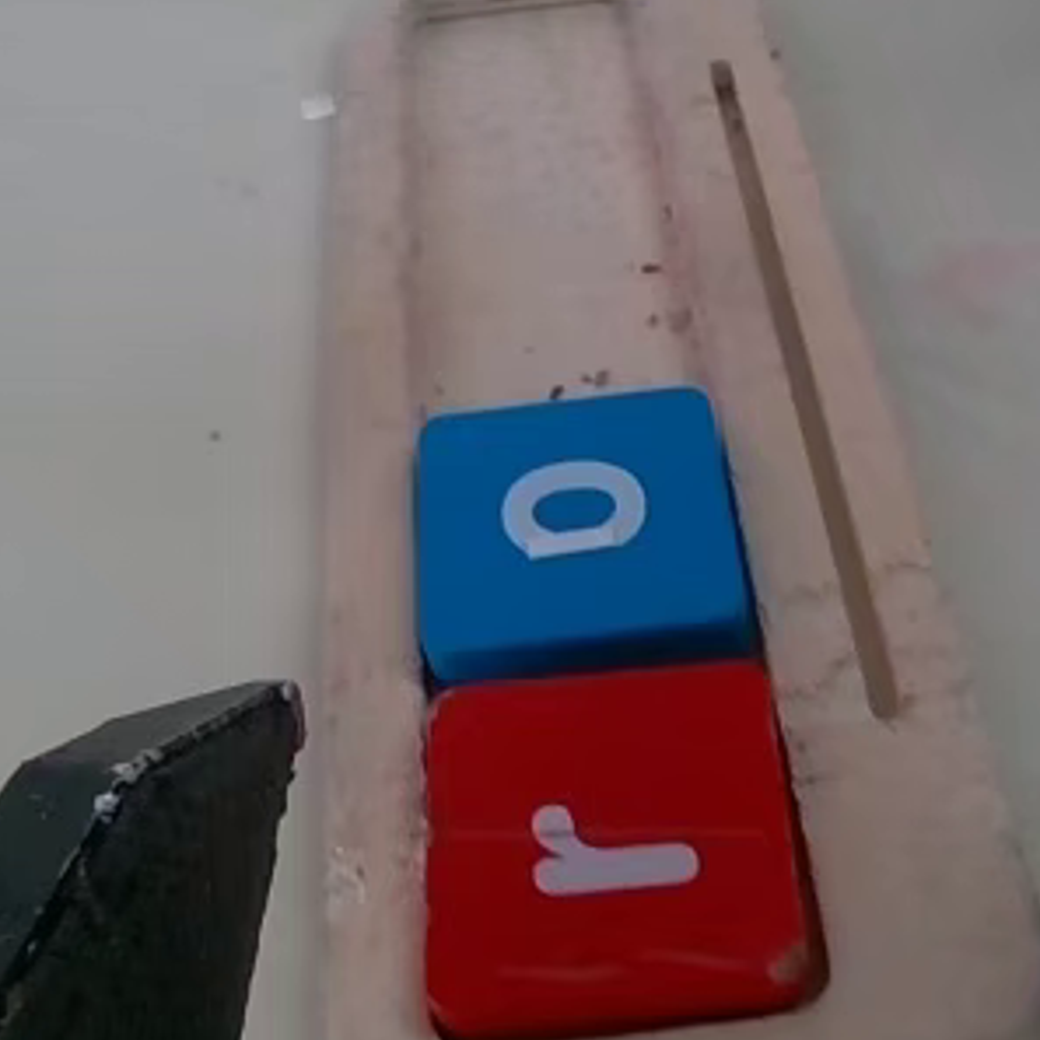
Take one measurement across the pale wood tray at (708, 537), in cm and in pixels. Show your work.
Physical size ≈ 5.5 cm
Endpoints: (327, 576), (916, 517)
Size in the image = √((916 − 327)² + (576 − 517)²) = 592 px
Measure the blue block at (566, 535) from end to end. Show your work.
Physical size ≈ 2.9 cm
Endpoints: (418, 551), (732, 519)
Size in the image = √((732 − 418)² + (551 − 519)²) = 316 px
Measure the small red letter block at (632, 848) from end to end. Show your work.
Physical size ≈ 2.9 cm
Endpoints: (428, 871), (793, 830)
Size in the image = √((793 − 428)² + (871 − 830)²) = 367 px
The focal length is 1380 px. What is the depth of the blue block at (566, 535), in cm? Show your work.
Distance = focal length × physical size / size in the image = 1380 × 2.9 / 316 = 12.7 cm
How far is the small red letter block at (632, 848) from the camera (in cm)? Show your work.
Distance = focal length × physical size / size in the image = 1380 × 2.9 / 367 = 10.9 cm
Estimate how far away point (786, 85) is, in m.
0.168
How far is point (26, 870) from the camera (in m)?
0.067
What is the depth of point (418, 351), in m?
0.142
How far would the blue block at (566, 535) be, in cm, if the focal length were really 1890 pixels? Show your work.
Distance = focal length × physical size / size in the image = 1890 × 2.9 / 316 = 17.3 cm
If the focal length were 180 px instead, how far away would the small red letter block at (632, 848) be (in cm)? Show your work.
Distance = focal length × physical size / size in the image = 180 × 2.9 / 367 = 1.4 cm
